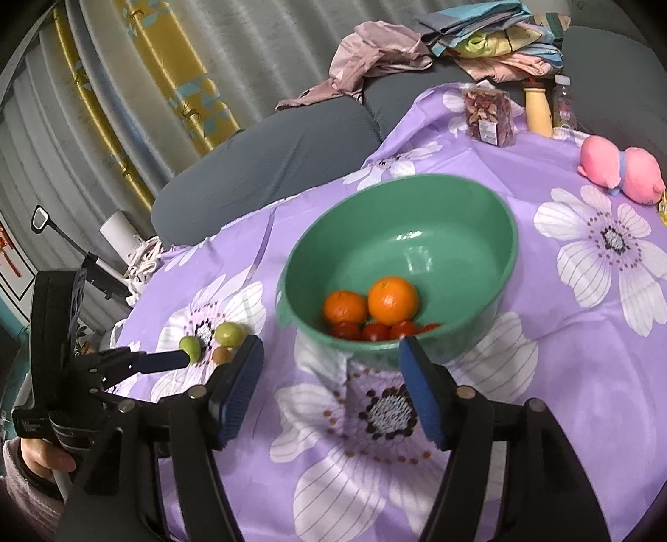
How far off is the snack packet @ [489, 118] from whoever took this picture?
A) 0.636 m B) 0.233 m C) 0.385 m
C)
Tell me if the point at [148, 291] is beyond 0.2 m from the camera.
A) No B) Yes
B)
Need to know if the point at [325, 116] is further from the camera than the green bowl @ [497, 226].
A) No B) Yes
B)
